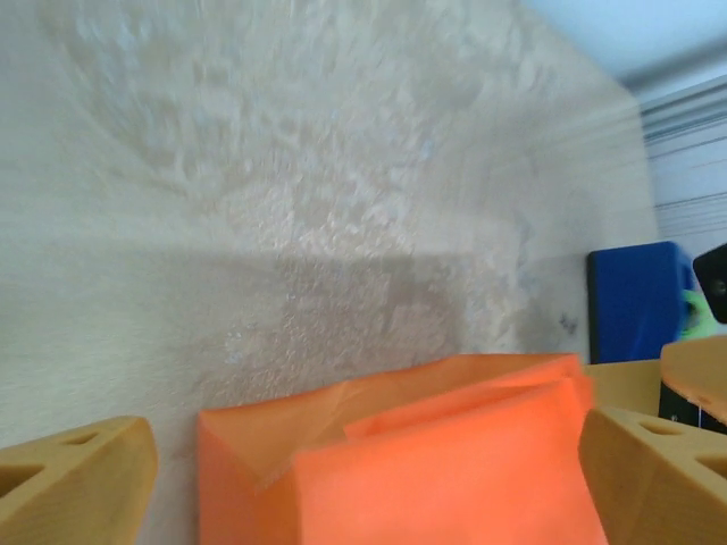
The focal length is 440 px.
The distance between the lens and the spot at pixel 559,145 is 382 millimeters.
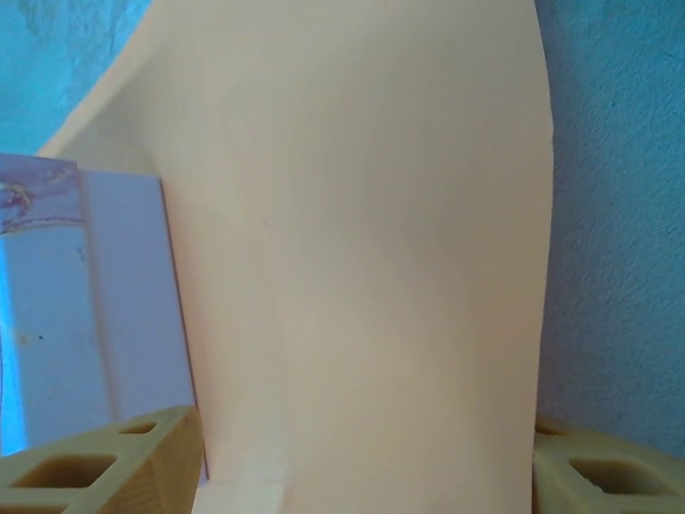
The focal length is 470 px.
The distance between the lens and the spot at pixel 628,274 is 103 millimeters.
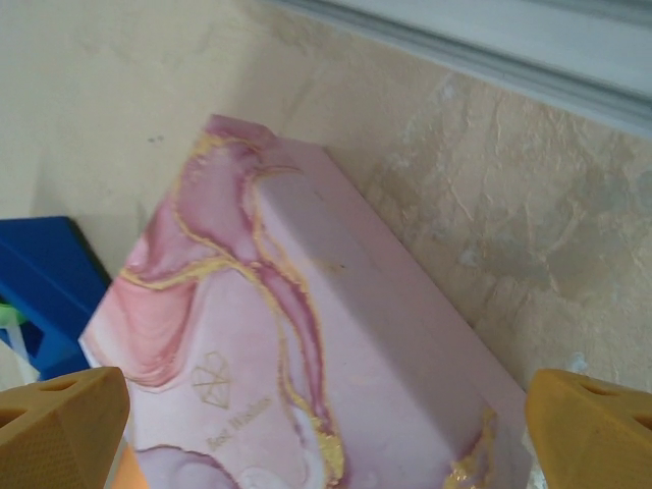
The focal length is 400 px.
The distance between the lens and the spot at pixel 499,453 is 116 millimeters.
